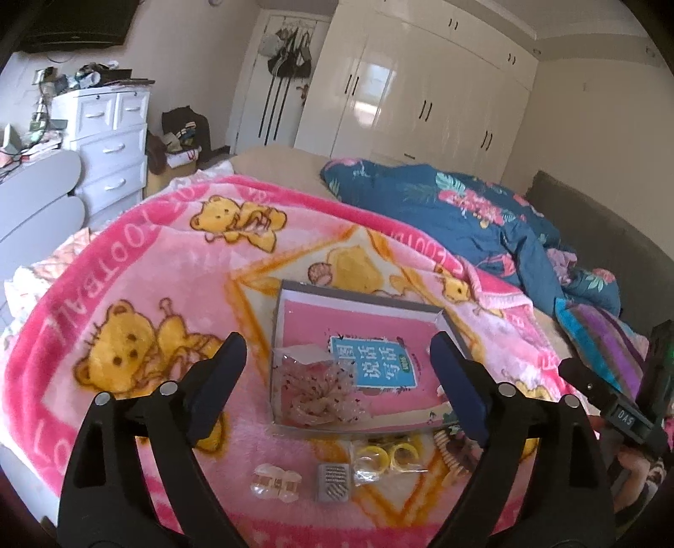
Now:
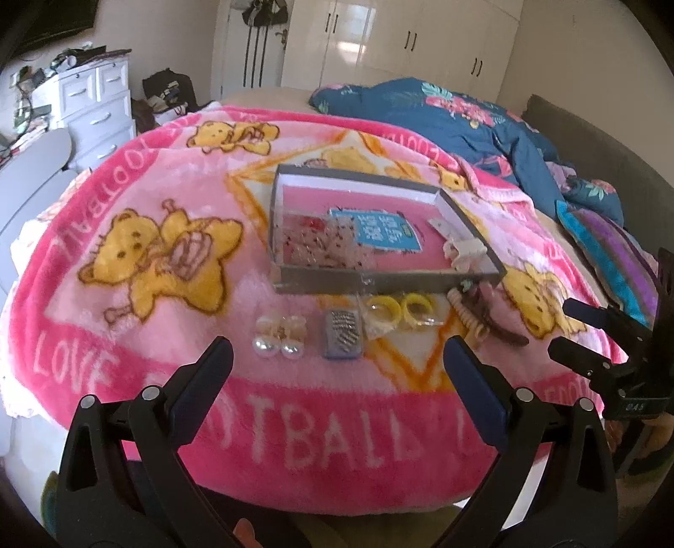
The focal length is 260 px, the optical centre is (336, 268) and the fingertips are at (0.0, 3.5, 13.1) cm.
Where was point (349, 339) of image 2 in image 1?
[338, 491]
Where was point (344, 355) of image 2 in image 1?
[333, 501]
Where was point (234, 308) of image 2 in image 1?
[232, 450]
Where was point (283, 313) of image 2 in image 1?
[279, 463]
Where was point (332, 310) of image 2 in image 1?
[325, 462]
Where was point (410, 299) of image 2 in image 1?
[398, 448]
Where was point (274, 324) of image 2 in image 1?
[271, 478]
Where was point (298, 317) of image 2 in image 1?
[293, 473]
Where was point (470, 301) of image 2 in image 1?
[455, 445]
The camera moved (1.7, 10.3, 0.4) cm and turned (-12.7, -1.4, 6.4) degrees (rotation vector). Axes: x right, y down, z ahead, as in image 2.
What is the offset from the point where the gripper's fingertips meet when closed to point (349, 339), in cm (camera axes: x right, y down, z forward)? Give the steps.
In image 1: (338, 491)
Lens distortion: too large to triangulate
Depth by eye ≈ 21.4 cm
Right of the camera ≈ 1.1 cm
Down from the camera ≈ 6.0 cm
From the fingertips = (right, down, depth) - fingertips = (1.1, 6.0, 21.4) - (0.0, 3.5, 13.1) = (1.1, 2.5, 8.3) cm
Between the fingers? no
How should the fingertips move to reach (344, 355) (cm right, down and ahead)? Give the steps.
In image 1: (333, 501)
Lens distortion: too large to triangulate
Depth by eye ≈ 21.1 cm
Right of the camera ≈ 0.7 cm
Down from the camera ≈ 7.4 cm
From the fingertips = (right, down, depth) - fingertips = (0.7, 7.4, 21.1) - (0.0, 3.5, 13.1) = (0.7, 3.9, 8.0) cm
Between the fingers? no
